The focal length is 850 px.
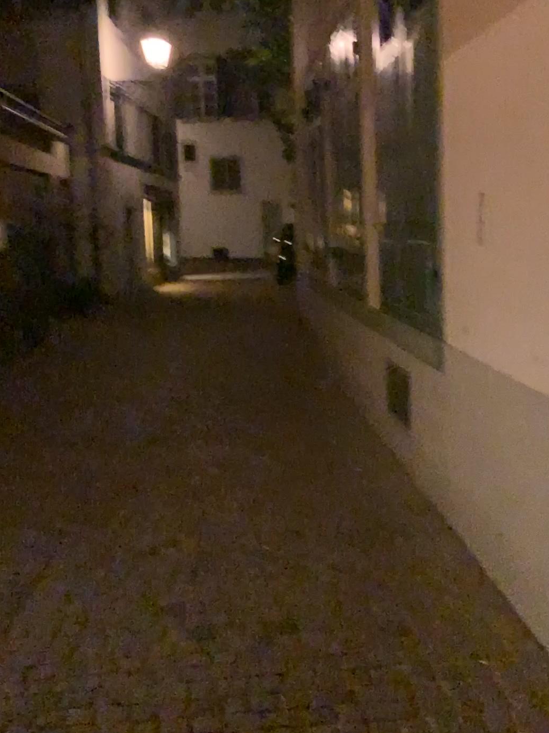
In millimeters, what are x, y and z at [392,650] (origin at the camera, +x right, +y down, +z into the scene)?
(403, 968, 2971)

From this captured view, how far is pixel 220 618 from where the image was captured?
10.8ft

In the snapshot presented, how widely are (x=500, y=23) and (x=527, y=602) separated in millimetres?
2005

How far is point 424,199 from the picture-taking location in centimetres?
423

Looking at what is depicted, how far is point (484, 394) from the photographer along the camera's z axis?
3333mm

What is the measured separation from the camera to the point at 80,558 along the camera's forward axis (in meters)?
3.92

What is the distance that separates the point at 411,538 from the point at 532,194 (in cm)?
184

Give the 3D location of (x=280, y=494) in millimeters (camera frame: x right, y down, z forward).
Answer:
(32, 681, 4593)

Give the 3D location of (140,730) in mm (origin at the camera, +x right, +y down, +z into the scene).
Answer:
(-401, 1086, 2629)

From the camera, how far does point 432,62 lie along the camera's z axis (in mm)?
3875

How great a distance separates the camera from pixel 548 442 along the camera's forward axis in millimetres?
2679

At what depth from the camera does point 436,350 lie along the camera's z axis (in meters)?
4.35

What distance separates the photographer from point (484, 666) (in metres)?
2.83

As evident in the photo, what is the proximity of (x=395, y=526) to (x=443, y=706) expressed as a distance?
1474 millimetres

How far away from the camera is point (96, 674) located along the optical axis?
295cm
